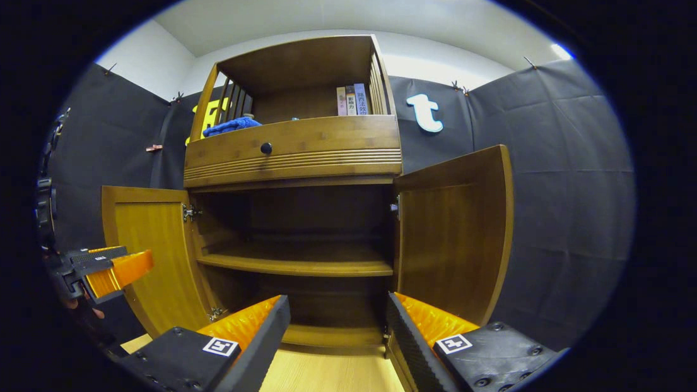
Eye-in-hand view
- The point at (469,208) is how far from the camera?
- 0.175 m
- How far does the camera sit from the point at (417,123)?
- 0.987 m
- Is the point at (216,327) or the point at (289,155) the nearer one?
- the point at (216,327)
